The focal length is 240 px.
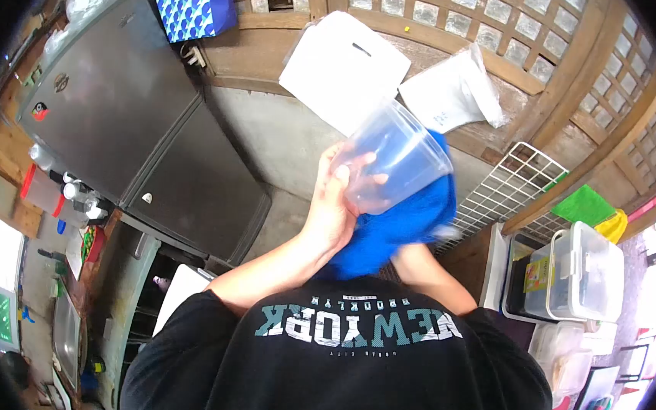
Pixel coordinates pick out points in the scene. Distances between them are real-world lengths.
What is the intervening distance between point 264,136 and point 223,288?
0.93 m

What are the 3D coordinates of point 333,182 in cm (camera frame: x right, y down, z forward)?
(0.6, -2.3, 24.8)

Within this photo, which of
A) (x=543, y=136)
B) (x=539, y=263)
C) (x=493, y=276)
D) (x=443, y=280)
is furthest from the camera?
(x=493, y=276)

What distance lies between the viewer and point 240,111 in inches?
38.53

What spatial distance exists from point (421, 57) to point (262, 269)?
1.841ft

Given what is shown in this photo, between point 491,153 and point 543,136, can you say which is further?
point 491,153

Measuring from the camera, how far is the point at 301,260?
0.971 feet

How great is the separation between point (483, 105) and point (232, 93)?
3.049 feet

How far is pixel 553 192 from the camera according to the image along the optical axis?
41.0 cm

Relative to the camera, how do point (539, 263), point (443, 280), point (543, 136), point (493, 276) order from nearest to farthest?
point (443, 280), point (543, 136), point (539, 263), point (493, 276)

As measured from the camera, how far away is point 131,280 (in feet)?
3.11

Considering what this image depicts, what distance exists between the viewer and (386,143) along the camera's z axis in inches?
12.17

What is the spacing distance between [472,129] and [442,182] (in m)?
0.45

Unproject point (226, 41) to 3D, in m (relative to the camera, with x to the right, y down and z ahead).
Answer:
(-0.345, -0.560, 0.605)

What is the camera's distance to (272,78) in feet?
2.30

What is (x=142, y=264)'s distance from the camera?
973 millimetres

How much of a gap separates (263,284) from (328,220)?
127 mm

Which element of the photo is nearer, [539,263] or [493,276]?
[539,263]

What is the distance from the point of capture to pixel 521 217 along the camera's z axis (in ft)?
1.90

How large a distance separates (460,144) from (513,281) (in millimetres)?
487

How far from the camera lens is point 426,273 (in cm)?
30.5

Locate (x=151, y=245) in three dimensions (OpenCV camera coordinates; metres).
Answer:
(-0.973, 0.210, 1.016)
